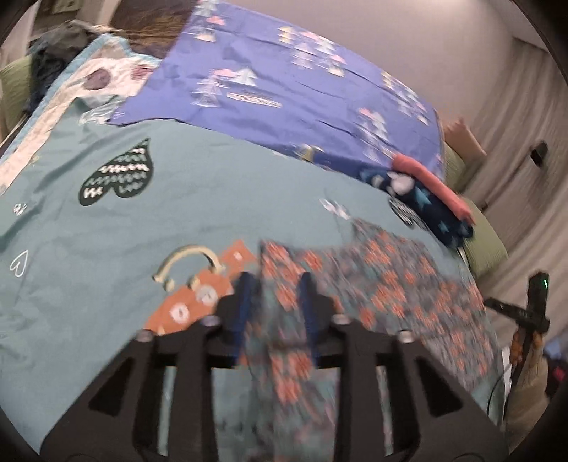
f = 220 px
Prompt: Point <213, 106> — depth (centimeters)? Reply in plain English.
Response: Depth: 54.1 cm.

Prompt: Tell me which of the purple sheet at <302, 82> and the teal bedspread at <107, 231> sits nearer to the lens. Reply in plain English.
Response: The teal bedspread is in front.

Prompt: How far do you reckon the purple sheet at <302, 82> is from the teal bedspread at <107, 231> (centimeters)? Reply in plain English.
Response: I'd say 81.8 cm.

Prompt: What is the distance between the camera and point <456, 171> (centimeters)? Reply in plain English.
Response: Somewhere near 106.1 cm.

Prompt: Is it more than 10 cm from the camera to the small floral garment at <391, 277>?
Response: Yes.

